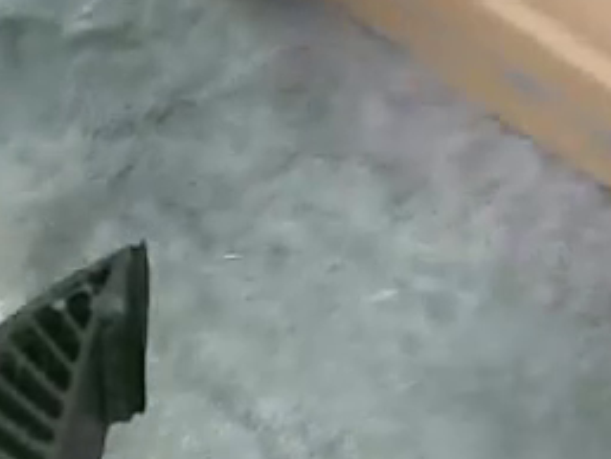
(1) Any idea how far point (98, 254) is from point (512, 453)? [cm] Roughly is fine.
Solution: around 11cm
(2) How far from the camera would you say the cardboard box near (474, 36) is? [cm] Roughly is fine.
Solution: around 24cm
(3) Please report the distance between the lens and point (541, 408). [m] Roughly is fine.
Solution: around 0.26m
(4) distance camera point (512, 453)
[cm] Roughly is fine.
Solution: around 26cm
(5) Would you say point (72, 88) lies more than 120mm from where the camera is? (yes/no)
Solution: yes
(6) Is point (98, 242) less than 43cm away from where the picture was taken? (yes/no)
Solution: yes
